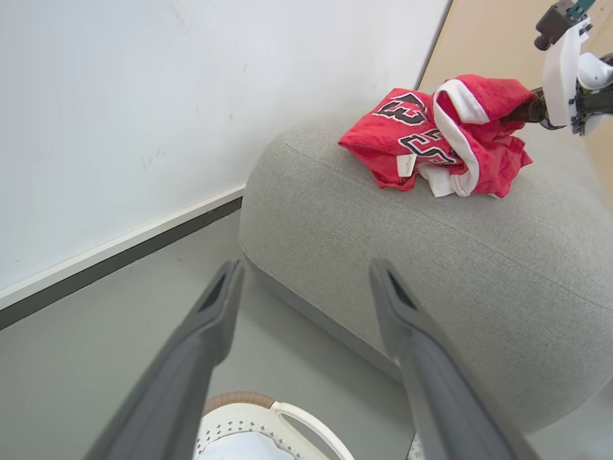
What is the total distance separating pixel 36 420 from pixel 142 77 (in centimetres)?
50.8

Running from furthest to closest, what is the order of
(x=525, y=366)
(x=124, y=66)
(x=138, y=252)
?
(x=138, y=252), (x=124, y=66), (x=525, y=366)

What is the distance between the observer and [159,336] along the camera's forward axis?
0.513 meters

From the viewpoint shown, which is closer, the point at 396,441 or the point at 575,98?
the point at 575,98

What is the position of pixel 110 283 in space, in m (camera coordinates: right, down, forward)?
(-0.373, 0.102, 0.574)

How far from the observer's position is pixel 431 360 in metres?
0.067

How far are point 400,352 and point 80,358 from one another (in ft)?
1.816

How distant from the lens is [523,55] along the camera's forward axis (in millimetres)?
1219

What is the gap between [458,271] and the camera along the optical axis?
14.37 inches

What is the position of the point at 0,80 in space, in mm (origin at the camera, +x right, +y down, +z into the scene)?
(-349, -172, 335)

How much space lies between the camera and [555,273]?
0.341 metres

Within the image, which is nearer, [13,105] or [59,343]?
[13,105]

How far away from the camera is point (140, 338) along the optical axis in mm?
503

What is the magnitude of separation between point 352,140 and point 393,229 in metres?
0.121

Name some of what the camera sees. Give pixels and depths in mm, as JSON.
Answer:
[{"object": "seat", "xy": [465, 268], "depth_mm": 363}]

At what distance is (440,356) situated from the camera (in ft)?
0.221

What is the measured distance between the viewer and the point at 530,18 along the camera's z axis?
115.3cm

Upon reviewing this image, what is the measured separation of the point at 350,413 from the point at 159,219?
51.6 cm
